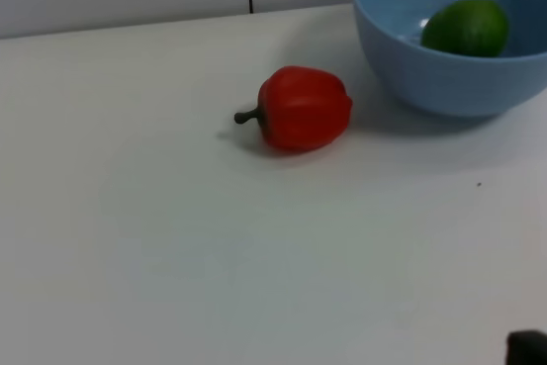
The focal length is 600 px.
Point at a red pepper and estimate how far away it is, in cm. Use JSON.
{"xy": [304, 104], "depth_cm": 47.4}
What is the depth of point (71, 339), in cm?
39.5
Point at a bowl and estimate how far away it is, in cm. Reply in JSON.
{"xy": [440, 83], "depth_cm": 45.5}
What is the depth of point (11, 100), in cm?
55.5
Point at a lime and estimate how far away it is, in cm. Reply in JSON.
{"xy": [471, 27], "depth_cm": 48.0}
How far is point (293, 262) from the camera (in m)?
0.436
